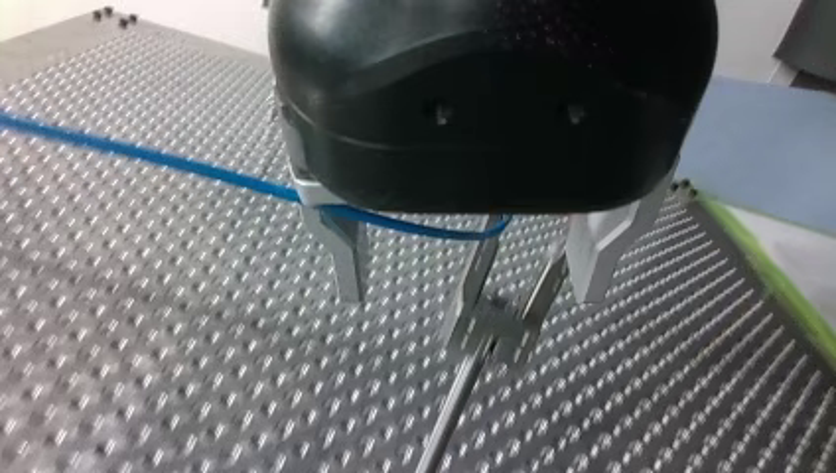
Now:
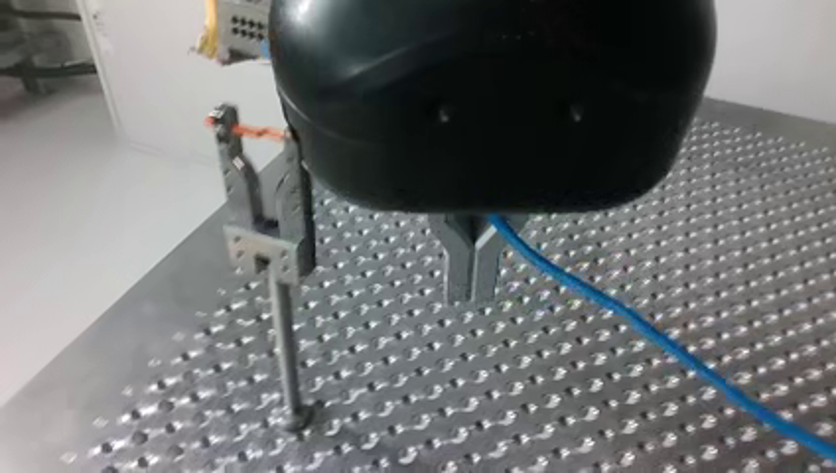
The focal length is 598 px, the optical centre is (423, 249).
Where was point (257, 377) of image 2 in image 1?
out of view
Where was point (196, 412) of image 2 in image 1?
out of view
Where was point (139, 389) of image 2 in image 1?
out of view
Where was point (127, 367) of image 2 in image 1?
out of view
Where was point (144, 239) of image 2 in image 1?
out of view
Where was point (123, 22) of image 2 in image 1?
out of view
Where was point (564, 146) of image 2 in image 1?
on the gripper
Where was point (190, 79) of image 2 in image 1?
out of view
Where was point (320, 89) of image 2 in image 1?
on the gripper
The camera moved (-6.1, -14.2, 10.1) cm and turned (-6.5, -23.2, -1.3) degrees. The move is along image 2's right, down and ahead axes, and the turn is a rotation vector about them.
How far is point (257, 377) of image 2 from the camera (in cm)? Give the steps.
Match in image 1: out of view, so can't triangulate
Depth: about 32.1 cm
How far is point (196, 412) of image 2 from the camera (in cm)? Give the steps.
Match in image 1: out of view, so can't triangulate
Depth: about 30.1 cm
